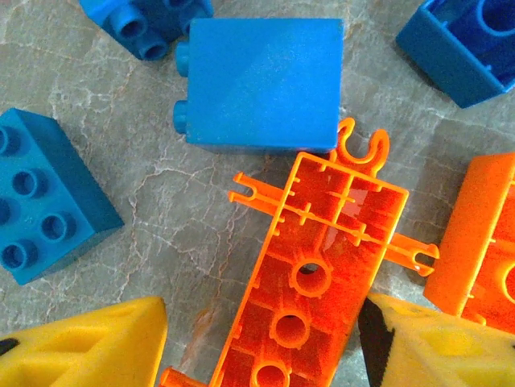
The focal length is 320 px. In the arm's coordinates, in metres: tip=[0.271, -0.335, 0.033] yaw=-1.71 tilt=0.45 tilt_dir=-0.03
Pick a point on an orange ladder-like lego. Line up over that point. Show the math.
Orange ladder-like lego: at (314, 274)
Where the gripper would land: (257, 311)
Offset right in the image: about 0.017 m
Offset up in the image: about 0.010 m
Image right, in the arm's axes = (cos(yaw), sin(yaw)) = (cos(-1.71), sin(-1.71)) = (-0.139, -0.990)
Image up, in the arm's axes = (-sin(yaw), cos(yaw)) = (0.990, -0.139)
Move = offset right * image right + offset up * image up = 0.017 * (-0.139, -0.990) + 0.010 * (0.990, -0.139) = (0.008, -0.018) m
Target = tip + move = (0.271, -0.335) + (0.008, -0.018) = (0.279, -0.353) m
Distance to move = sqrt(0.008^2 + (-0.018)^2) = 0.01970 m
Already lined up (within 0.02 m)? 0.01970 < 0.02, so yes
